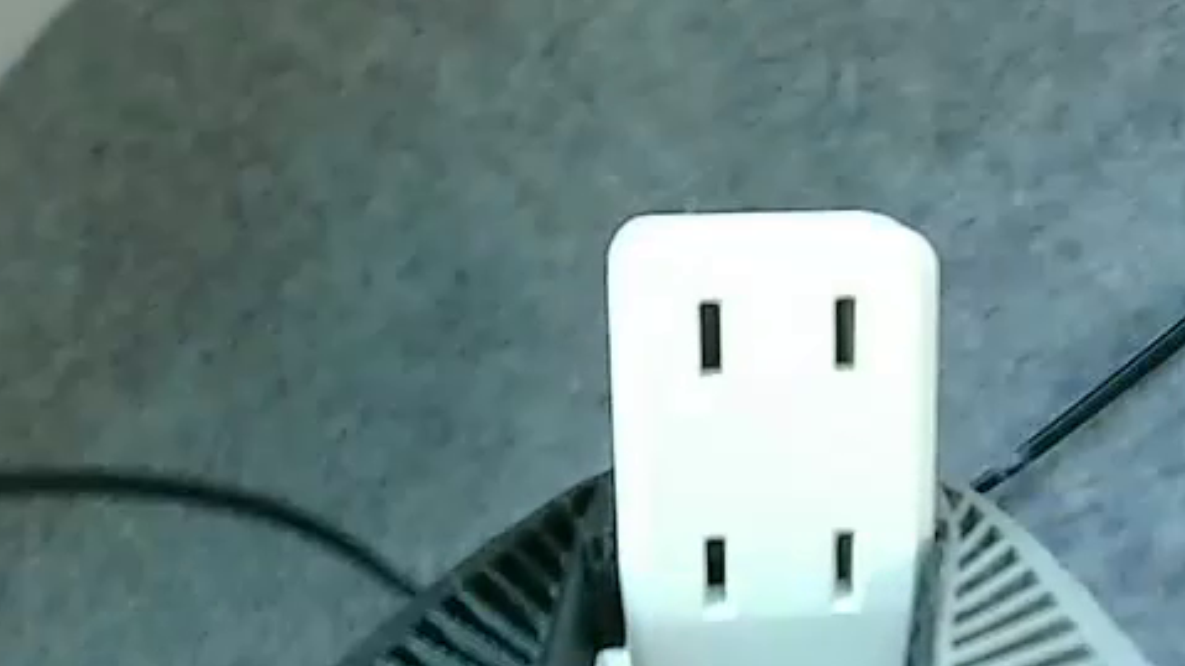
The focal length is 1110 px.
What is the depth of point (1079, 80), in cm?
24.7
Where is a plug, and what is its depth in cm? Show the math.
Pixel: (770, 335)
Opposite edges: (617, 492), (933, 492)
Size in the image = 933 - 617 = 316 px
Real size: about 3.1 cm
Distance = focal length * real size / size in the image = 1110 * 3.1 / 316 = 10.9 cm
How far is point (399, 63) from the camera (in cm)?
30.5
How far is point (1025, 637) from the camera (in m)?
0.097
